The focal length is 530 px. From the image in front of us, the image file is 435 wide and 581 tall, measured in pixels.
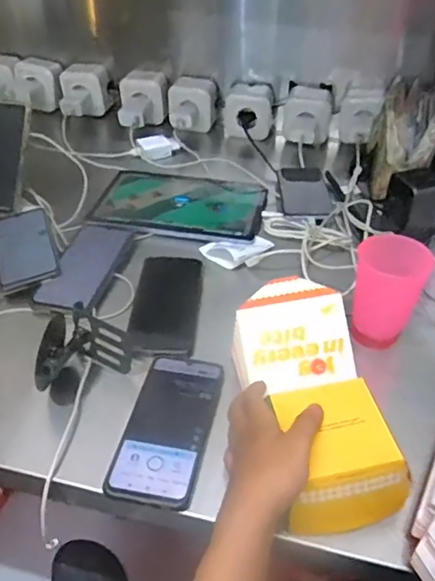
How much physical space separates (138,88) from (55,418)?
78.9 centimetres

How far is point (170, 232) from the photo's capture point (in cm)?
81.6

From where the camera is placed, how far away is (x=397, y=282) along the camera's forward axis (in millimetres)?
588

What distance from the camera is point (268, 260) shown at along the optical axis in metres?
0.76

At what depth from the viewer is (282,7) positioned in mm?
1846

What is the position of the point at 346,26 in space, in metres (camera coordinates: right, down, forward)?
(0.375, -0.764, 1.609)

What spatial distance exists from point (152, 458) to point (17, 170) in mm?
553

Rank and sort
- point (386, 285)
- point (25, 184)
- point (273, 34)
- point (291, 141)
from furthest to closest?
point (273, 34)
point (291, 141)
point (25, 184)
point (386, 285)

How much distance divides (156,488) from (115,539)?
52.9 centimetres

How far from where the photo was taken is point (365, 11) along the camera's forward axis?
1.53m

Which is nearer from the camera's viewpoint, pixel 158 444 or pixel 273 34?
pixel 158 444

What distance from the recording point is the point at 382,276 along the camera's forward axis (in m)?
0.60

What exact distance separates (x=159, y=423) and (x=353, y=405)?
190mm

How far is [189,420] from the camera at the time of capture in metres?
0.52

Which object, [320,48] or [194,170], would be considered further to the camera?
[320,48]

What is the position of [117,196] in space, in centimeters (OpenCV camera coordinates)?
(-16.6, -15.5, 90.6)

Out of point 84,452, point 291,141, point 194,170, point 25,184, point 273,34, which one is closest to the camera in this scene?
point 84,452

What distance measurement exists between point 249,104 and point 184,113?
5.42 inches

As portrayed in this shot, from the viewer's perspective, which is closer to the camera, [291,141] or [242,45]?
[291,141]

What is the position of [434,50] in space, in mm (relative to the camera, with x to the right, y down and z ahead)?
(524, -575, 1322)

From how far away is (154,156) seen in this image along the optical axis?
1.03m

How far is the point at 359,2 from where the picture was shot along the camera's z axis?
1.54m

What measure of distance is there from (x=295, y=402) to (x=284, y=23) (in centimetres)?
172.2
